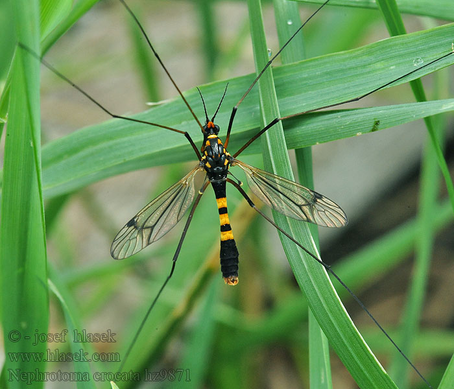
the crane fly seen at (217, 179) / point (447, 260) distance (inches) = 2.1
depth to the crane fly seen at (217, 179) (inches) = 2.9
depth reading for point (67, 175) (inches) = 2.5
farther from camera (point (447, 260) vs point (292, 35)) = point (447, 260)
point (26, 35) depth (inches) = 1.9
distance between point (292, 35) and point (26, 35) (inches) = 1.0
